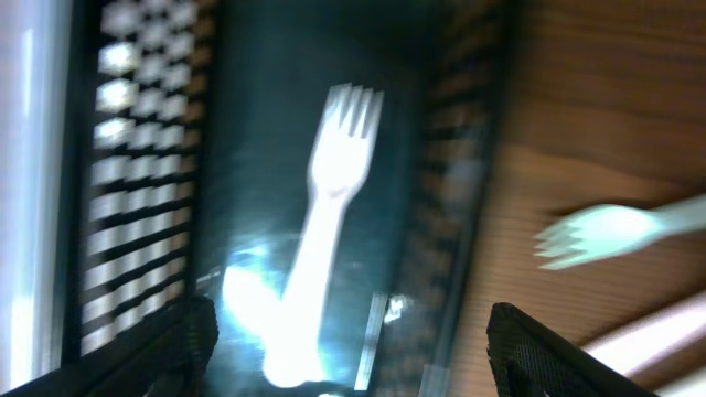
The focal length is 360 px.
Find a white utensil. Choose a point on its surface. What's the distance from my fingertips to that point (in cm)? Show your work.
Where the fingertips would meet: pixel (348, 328), depth ≈ 9.5 cm
White utensil: pixel (607, 231), depth ≈ 18.4 cm
Forward = object depth − fingertip depth = 18.4 − 9.5 = 8.9 cm
Right of the fingertips ≈ 13.4 cm
Down from the fingertips ≈ -1.7 cm
Distance = √(forward² + right² + down²) = √(8.9² + 13.4² + (-1.7)²) = 16.2 cm
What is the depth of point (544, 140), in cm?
18.1
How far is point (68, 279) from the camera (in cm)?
10.8
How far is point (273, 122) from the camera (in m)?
0.18
